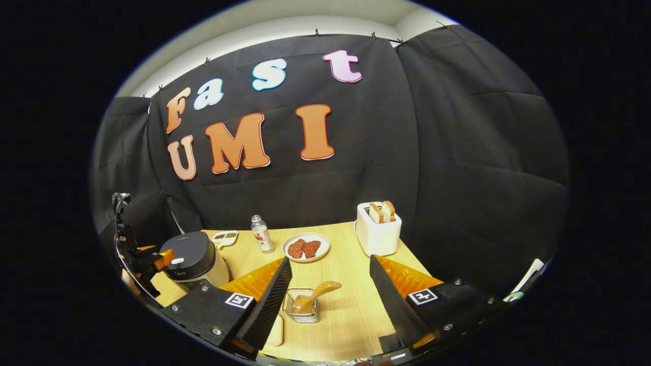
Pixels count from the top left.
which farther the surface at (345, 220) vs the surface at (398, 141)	surface at (345, 220)
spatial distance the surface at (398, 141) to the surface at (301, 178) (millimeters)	560
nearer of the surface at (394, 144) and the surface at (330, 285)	surface at (330, 285)
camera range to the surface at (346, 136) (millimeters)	759
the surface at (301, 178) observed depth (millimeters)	811
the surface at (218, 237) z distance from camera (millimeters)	759
